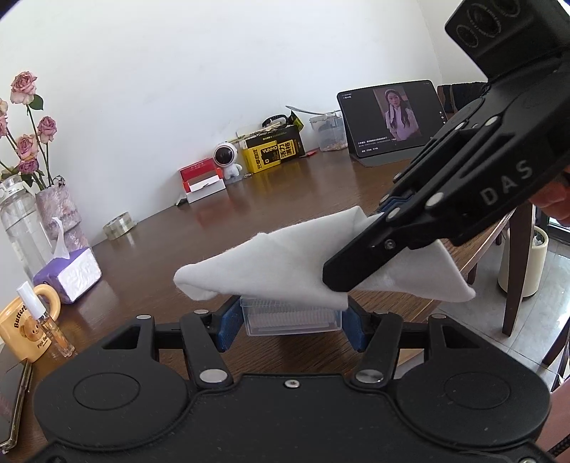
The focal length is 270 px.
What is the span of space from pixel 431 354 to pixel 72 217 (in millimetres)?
838

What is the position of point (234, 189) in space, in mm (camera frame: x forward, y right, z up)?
(693, -154, 121)

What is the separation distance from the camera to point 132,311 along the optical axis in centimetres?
27.2

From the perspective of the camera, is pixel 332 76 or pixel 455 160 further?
pixel 332 76

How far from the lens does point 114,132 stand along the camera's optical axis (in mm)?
634

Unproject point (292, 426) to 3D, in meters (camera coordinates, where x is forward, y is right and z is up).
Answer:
(0.045, 0.000, -0.040)

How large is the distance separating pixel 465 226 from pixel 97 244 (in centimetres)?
89.0

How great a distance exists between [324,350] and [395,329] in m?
0.096

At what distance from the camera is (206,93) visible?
2.403ft

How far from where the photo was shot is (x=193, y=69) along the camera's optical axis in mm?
688

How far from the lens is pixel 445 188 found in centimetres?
7.8

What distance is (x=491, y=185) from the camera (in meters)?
0.064

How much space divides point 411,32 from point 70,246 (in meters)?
1.755

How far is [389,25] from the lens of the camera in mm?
942

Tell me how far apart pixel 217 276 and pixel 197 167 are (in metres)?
0.651

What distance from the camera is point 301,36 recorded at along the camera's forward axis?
0.801 meters

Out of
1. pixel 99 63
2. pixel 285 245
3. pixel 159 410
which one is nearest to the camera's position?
pixel 159 410

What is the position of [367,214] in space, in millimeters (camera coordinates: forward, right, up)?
(333, 97, 27)

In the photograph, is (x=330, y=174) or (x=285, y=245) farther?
(x=330, y=174)

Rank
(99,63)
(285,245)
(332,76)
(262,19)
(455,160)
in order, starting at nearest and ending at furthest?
(455,160) < (285,245) < (99,63) < (262,19) < (332,76)

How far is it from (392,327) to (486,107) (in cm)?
12.0

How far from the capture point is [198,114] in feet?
2.438
